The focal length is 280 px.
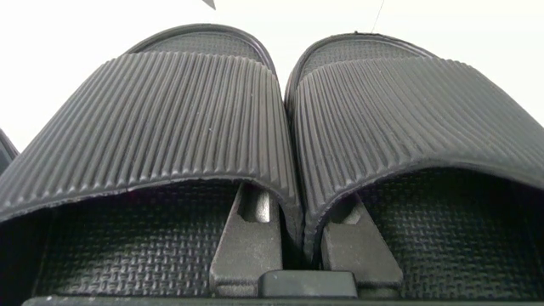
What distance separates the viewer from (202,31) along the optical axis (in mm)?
177
